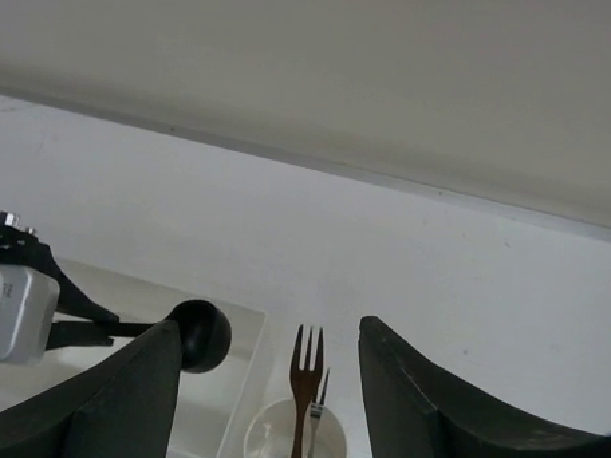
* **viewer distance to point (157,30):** 22.4 inches
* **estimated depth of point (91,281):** 18.1 inches
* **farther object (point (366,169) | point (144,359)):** Point (366,169)
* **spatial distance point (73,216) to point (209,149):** 6.9 inches
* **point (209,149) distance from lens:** 25.3 inches
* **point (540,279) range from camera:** 21.4 inches
